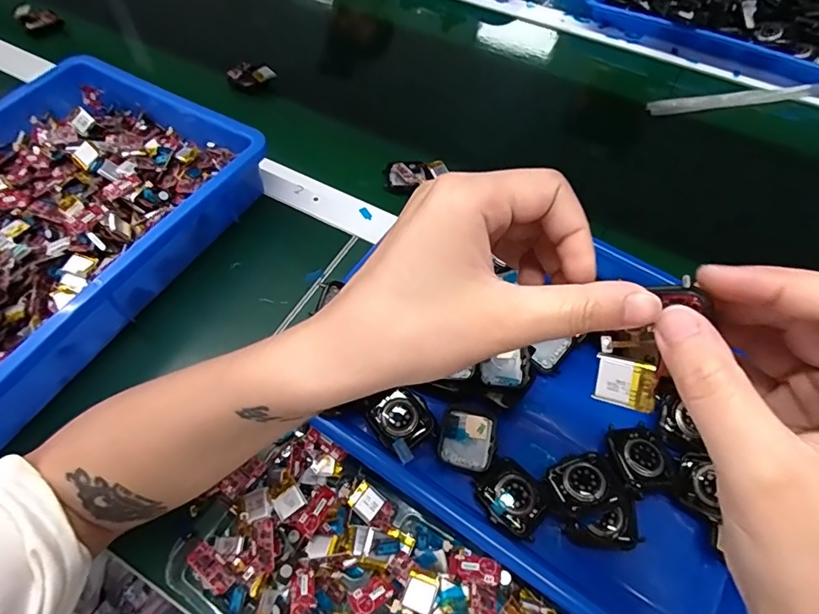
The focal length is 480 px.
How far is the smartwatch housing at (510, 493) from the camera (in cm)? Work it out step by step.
Edges: (481, 474), (535, 529)
True span ≈ 4.9 cm
Apparent span = √((535 - 481)² + (529 - 474)²) = 77 px
Distance from the camera = focal length · true span / apparent span = 480 · 4.9 / 77 = 30.5 cm
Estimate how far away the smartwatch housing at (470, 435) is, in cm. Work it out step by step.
Edges: (467, 410), (467, 471)
True span ≈ 4.1 cm
Apparent span = 471 - 410 = 61 px
Distance from the camera = focal length · true span / apparent span = 480 · 4.1 / 61 = 32.3 cm
